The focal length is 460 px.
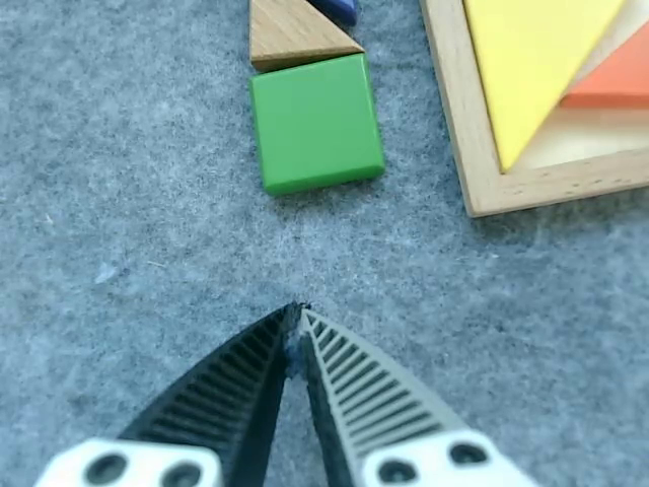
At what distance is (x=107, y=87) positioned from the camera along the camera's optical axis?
148 millimetres

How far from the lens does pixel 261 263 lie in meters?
0.14

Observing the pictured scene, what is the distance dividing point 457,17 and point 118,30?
10.7 cm

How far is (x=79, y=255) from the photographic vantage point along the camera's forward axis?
14.4cm

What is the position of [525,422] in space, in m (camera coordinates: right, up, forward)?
(0.053, -0.048, 0.122)

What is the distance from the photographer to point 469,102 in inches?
4.84

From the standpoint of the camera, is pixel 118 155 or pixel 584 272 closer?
pixel 584 272

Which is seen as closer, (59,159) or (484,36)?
(484,36)

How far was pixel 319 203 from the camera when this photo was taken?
0.14 metres

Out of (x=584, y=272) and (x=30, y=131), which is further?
(x=30, y=131)

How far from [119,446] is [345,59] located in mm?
108

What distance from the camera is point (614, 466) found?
0.12 metres

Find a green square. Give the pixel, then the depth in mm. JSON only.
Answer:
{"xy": [315, 123], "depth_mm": 129}

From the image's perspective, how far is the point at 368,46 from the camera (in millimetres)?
139

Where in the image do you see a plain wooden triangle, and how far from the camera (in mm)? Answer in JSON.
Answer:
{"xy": [299, 36], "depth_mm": 132}

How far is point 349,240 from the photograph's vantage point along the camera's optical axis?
0.438 ft

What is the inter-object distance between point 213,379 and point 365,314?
5.0cm

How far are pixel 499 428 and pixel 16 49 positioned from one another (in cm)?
19.2

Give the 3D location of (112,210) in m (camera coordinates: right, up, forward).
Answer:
(-0.067, 0.010, 0.144)
